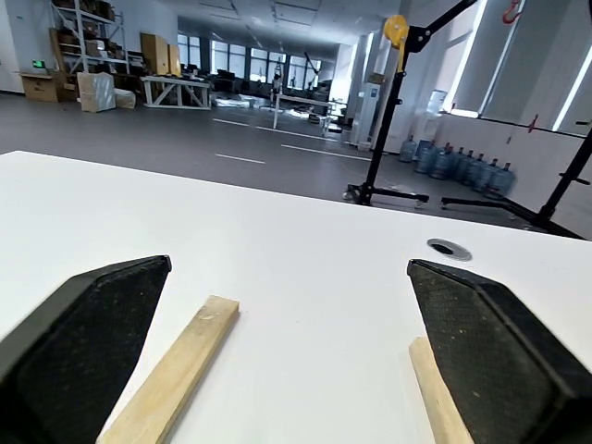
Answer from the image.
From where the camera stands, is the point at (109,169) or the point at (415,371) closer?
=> Going with the point at (415,371).
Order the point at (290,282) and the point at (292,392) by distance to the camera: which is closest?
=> The point at (292,392) is the nearer one.
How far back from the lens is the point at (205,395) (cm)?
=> It's roughly 17.4 centimetres from the lens.
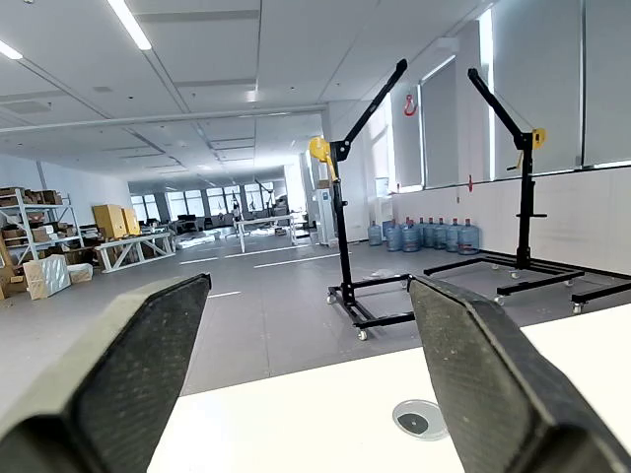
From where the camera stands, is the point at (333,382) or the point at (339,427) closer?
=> Going with the point at (339,427).
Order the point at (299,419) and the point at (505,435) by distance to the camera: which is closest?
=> The point at (505,435) is the nearer one.
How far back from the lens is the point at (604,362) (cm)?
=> It's roughly 36.6 centimetres from the lens.
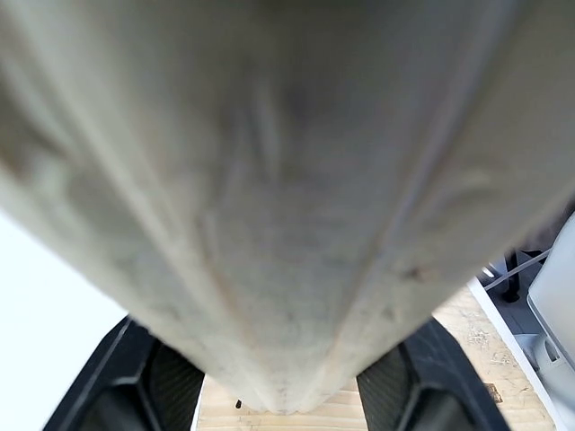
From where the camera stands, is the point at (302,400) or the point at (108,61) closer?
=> Going with the point at (108,61).
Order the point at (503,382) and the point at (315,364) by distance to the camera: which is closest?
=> The point at (315,364) is the nearer one.
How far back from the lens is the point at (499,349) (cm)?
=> It's roughly 22.9 centimetres from the lens.
